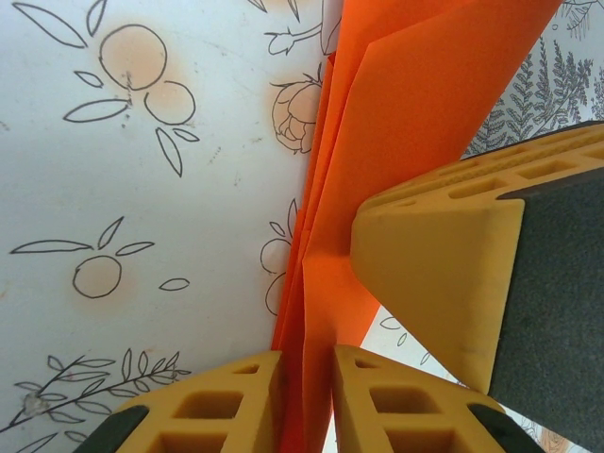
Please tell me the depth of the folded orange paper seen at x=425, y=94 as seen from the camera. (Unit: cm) 10 cm
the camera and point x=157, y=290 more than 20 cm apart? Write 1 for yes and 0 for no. 0
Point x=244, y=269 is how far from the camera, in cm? 9 cm
